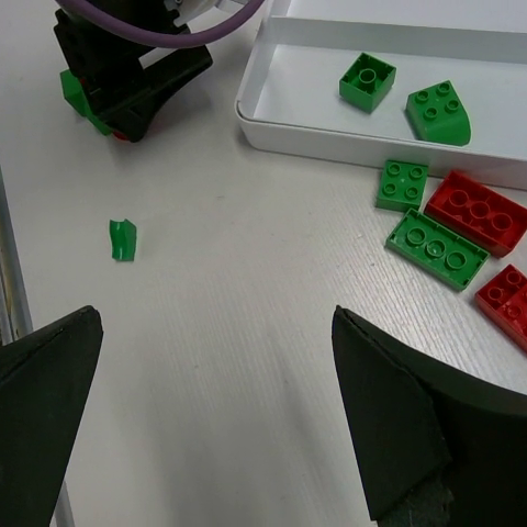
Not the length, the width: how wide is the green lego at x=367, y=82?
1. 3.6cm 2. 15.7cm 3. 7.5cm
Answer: 1
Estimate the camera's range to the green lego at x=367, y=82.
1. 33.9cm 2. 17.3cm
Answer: 1
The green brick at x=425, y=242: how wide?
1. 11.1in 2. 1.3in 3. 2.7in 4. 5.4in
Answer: 2
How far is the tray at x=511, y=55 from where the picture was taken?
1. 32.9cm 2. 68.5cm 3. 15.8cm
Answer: 1
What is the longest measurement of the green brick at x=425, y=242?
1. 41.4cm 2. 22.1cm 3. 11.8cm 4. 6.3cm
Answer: 4
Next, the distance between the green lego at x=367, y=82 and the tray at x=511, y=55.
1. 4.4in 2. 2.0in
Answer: 1
